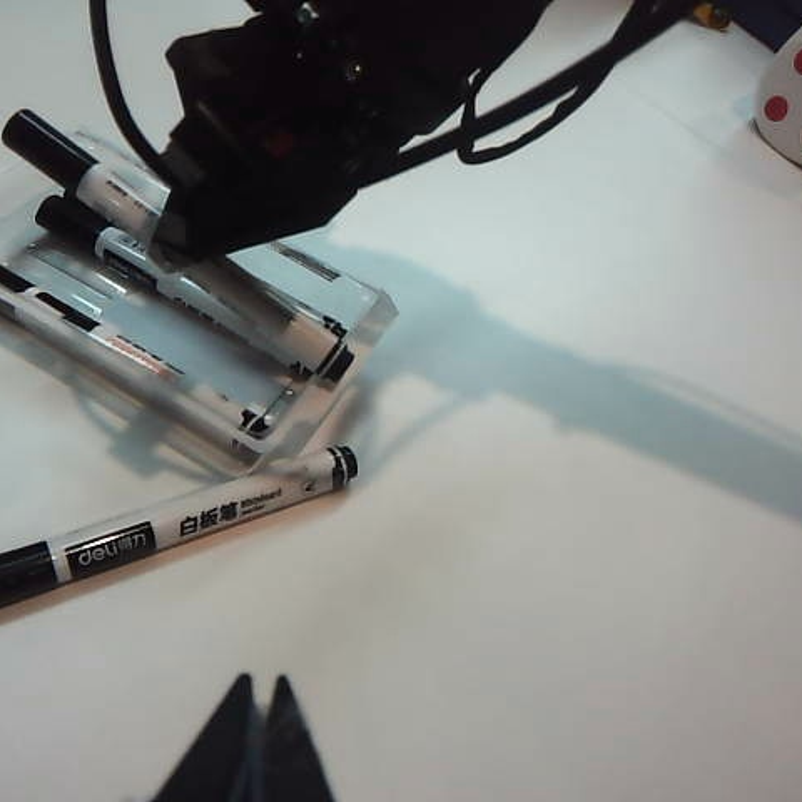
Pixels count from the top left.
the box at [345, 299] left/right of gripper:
Right
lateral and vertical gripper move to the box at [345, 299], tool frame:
Right: 0.01 meters, down: 0.04 meters
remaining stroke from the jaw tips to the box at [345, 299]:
0.24 meters
